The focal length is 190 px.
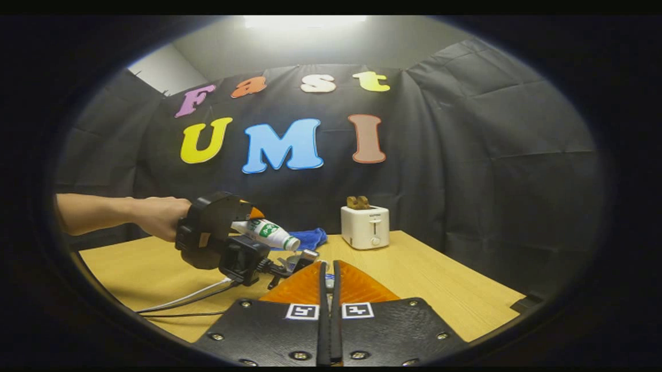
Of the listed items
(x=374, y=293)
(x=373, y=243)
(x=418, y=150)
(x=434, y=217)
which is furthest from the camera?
(x=418, y=150)

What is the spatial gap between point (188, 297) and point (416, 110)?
114.4 centimetres

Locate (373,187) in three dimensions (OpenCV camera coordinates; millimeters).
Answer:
(187, 6, 784)

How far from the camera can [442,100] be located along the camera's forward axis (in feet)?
2.191

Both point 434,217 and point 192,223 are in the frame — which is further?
point 434,217

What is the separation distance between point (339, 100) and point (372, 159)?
1.306 feet

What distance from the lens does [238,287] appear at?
282 millimetres

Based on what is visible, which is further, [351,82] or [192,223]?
[351,82]

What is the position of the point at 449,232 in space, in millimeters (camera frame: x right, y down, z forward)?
(474, 200, 584)

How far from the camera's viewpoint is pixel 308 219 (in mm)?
771

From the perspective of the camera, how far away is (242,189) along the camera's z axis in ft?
2.475

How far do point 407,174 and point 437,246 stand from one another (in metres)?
0.383

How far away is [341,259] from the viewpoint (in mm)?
481

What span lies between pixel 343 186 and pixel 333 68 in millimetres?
880

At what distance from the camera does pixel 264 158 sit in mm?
771

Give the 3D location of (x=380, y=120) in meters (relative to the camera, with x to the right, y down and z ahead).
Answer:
(0.243, -0.362, 0.812)

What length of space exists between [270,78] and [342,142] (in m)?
0.691

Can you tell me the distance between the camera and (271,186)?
0.759 meters

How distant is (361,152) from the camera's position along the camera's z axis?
78.4cm

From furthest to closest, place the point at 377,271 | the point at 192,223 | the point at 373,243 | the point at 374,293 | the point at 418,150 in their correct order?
the point at 418,150
the point at 373,243
the point at 377,271
the point at 192,223
the point at 374,293

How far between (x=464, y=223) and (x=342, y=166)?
574 mm

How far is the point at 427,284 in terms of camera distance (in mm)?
269

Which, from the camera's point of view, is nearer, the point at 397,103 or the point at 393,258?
the point at 393,258
